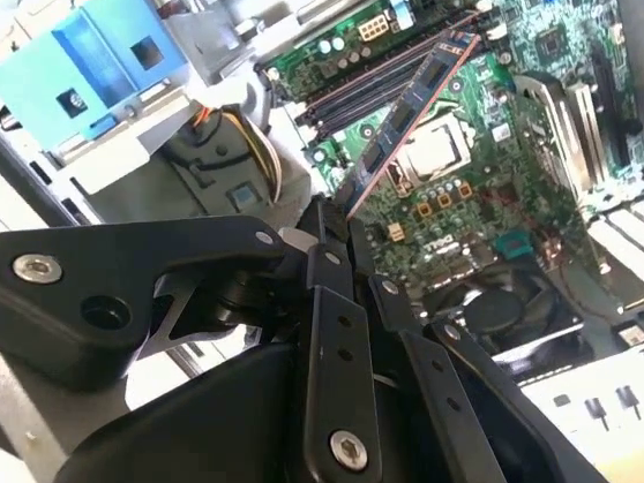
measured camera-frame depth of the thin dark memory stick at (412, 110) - 15.2 cm
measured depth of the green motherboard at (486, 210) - 40.0 cm
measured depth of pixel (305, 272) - 11.1 cm
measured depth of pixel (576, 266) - 36.5 cm
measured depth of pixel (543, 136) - 31.6 cm
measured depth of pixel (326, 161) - 37.8 cm
